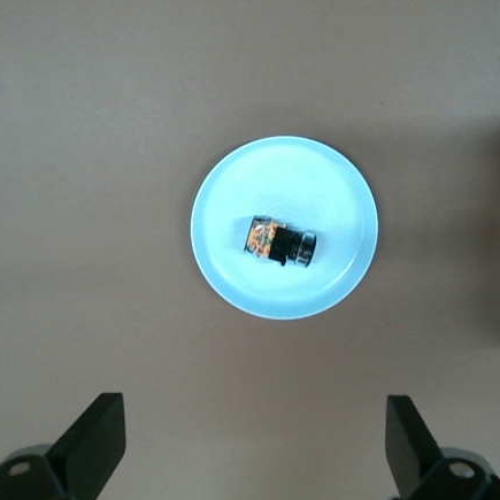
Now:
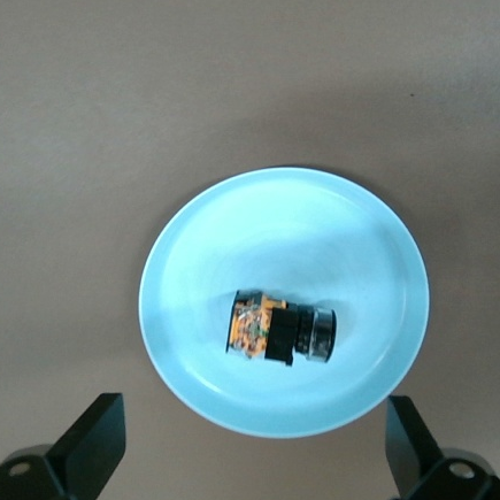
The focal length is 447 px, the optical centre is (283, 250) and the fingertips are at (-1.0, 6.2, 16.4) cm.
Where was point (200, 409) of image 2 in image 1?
[222, 294]
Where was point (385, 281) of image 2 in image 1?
[351, 221]
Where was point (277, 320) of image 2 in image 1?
[279, 234]
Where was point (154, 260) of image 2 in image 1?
[203, 190]
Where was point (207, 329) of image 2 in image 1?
[231, 239]
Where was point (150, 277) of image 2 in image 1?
[199, 202]
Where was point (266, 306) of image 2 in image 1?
[273, 225]
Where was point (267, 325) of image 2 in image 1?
[272, 236]
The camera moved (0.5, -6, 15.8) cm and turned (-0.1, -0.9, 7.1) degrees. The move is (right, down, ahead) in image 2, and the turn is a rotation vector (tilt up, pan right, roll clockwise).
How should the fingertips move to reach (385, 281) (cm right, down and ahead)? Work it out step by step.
Match in image 1: (351, 221)
Lens distortion: small
Without the rotation = (351, 221) rotated by (0.1, 0.9, -7.1) degrees = (354, 212)
Parallax in y = 212 - 281 = -69 px
Pixels from centre = 212 - 250 = -38 px
Depth = (focal length · move down - pixels from centre · move ahead) / parallax = (447 · (-6) - (-38) · 15.8) / (-69) = (-2682 - (-600.4)) / (-69) = -2081.6 / (-69) = 30.2 cm
Right of the camera = (x - centre x) · depth / focal length = (385 - 283) · 30.2 / 447 = 6.9 cm
Down from the camera = (y - centre y) · depth / focal length = (281 - 250) · 30.2 / 447 = 2.1 cm
Offset = (right, down, depth) - fingertips = (6.9, 2.1, 30.2) - (-1.0, 6.2, 16.4) = (7.9, -4.1, 13.8) cm
If I closed now, would that point be between the fingertips? no
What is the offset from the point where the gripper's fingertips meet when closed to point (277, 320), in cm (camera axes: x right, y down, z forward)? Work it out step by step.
Match in image 1: (279, 234)
Lens distortion: small
Without the rotation = (279, 234) rotated by (0.1, 0.9, -7.1) degrees = (284, 233)
Parallax in y = 233 - 320 = -87 px
Pixels from centre = 233 - 250 = -17 px
Depth = (focal length · move down - pixels from centre · move ahead) / parallax = (447 · (-6) - (-17) · 15.8) / (-87) = (-2682 - (-268.6)) / (-87) = -2413.4 / (-87) = 27.7 cm
Right of the camera = (x - centre x) · depth / focal length = (277 - 283) · 27.7 / 447 = -0.4 cm
Down from the camera = (y - centre y) · depth / focal length = (320 - 250) · 27.7 / 447 = 4.3 cm
Offset = (right, down, depth) - fingertips = (-0.4, 4.3, 27.7) - (-1.0, 6.2, 16.4) = (0.6, -1.9, 11.3) cm
If I closed now, would that point be between the fingertips? no
